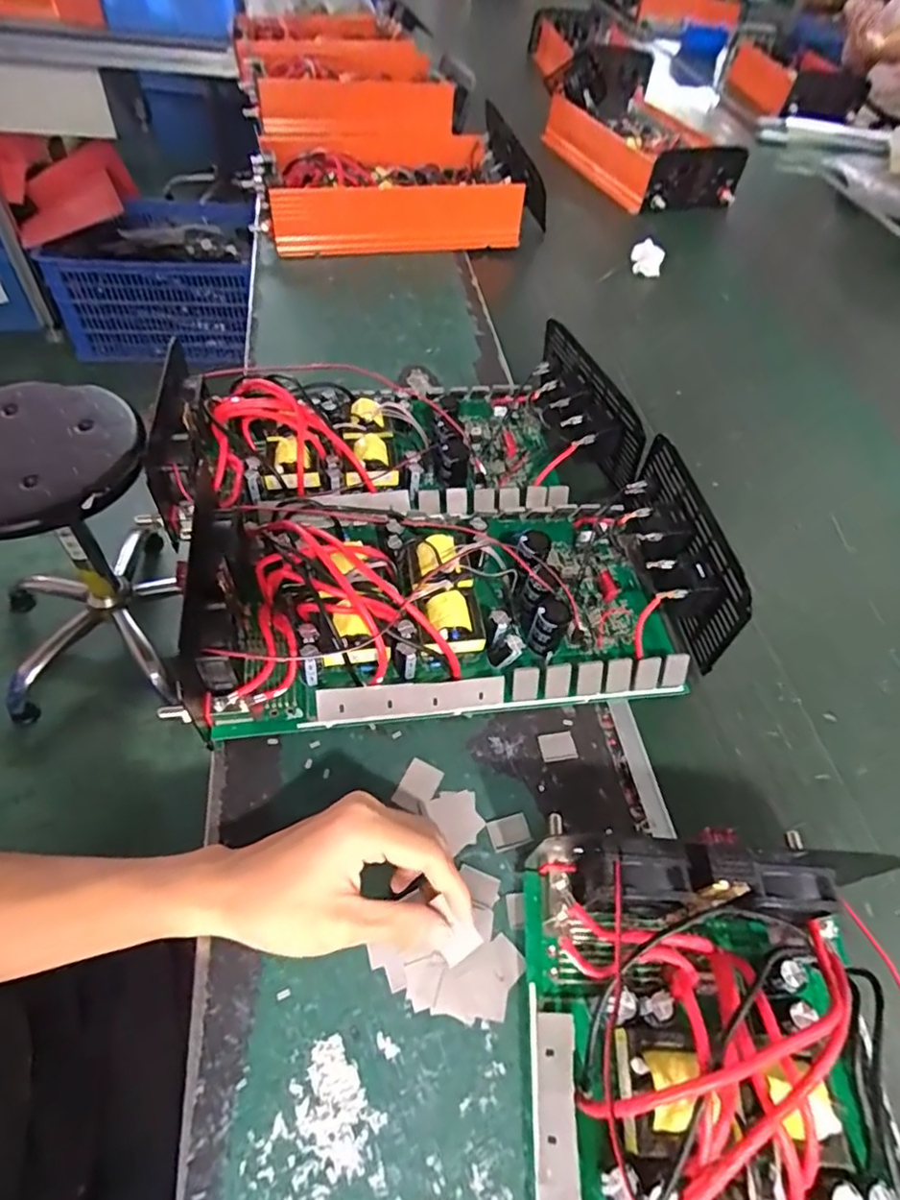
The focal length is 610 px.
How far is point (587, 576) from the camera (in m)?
0.41
